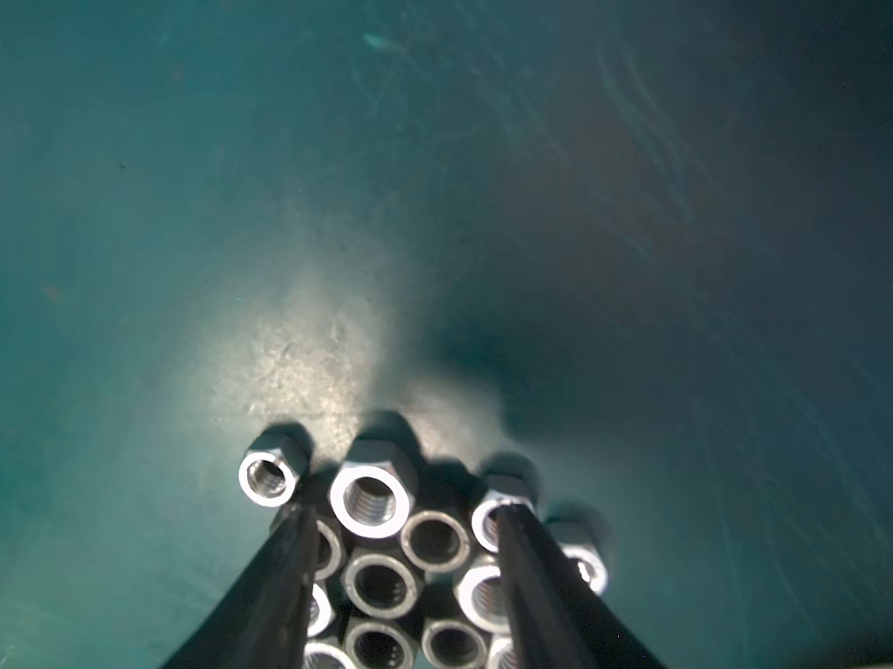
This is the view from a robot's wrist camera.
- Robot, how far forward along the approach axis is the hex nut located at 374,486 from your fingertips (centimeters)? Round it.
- 2 centimetres
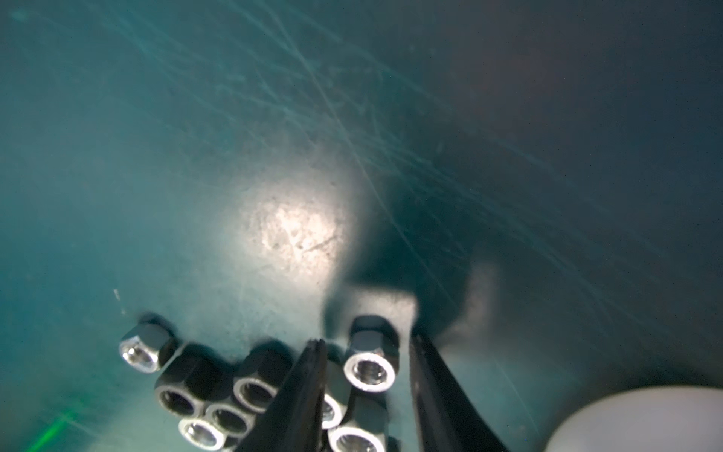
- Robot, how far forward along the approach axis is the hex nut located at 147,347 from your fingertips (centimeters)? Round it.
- 1 centimetre
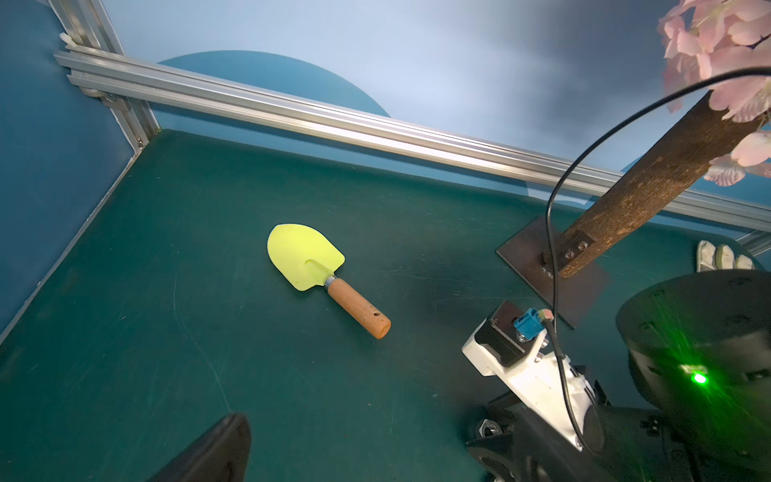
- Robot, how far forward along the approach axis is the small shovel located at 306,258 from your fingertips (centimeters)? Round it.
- 23 centimetres
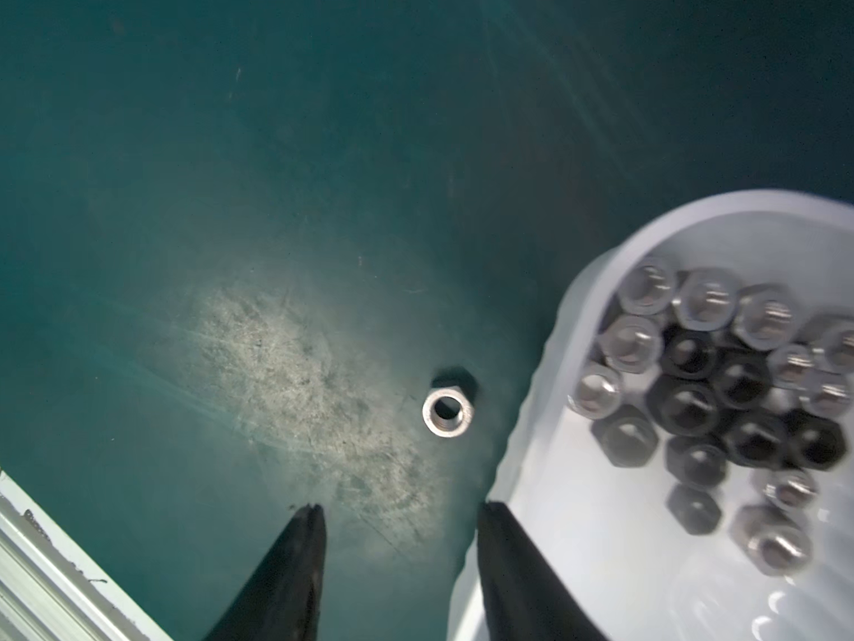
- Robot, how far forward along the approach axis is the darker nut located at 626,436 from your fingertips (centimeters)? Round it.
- 8 centimetres
